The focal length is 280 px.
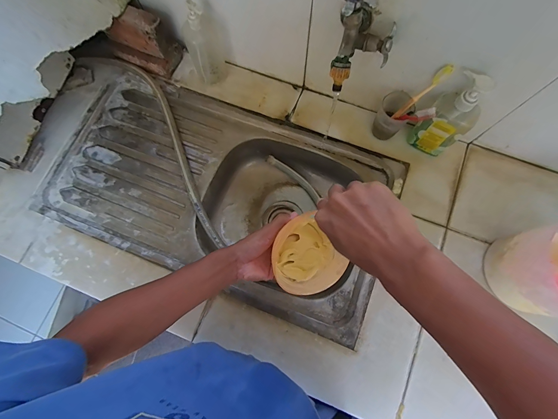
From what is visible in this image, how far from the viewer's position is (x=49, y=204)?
618 mm

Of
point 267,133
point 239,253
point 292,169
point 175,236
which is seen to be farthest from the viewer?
point 292,169

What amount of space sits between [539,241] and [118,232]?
0.778 m

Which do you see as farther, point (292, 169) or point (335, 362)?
point (292, 169)

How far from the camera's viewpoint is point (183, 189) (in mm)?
628

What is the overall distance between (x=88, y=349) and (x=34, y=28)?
0.508 metres

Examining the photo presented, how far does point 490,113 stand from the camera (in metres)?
0.540

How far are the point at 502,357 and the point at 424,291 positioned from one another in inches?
2.32

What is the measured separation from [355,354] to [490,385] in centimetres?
37.1

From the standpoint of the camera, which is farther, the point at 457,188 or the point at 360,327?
the point at 457,188

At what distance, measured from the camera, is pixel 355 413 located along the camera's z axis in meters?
0.499

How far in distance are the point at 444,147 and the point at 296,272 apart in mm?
409

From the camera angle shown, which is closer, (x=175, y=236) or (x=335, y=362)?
(x=335, y=362)

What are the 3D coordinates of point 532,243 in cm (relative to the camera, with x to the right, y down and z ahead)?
(42.0, 5.7, 46.3)

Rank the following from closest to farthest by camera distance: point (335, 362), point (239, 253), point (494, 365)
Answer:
point (494, 365), point (239, 253), point (335, 362)

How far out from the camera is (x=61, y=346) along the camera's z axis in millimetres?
322

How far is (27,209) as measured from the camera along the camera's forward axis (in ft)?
2.002

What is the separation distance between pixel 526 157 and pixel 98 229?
3.062 ft

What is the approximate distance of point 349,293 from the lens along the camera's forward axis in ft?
1.841

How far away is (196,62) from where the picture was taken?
2.023ft

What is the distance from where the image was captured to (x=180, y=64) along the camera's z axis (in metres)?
0.699

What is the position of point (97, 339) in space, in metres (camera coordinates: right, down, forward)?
(-0.232, 0.167, 0.358)

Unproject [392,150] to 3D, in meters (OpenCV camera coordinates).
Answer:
(0.258, -0.135, 0.638)
